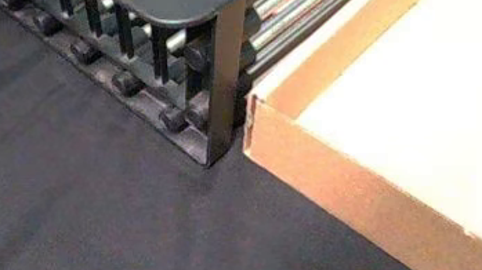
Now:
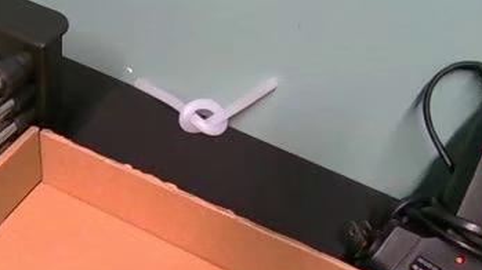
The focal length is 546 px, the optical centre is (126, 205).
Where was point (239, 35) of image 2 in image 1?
out of view
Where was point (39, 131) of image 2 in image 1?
out of view
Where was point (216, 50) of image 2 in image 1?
out of view
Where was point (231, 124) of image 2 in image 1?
out of view
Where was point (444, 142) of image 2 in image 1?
out of view
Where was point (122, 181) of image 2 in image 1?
out of view
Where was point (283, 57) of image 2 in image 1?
out of view
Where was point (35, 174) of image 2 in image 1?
out of view
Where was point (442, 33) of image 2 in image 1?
out of view
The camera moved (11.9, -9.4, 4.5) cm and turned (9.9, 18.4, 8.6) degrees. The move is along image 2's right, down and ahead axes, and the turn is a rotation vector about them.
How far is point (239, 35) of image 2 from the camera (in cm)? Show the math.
Match in image 1: out of view, so can't triangulate
Depth by eye ≈ 31.3 cm
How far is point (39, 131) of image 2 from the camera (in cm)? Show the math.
Match in image 1: out of view, so can't triangulate
Depth by eye ≈ 29.3 cm
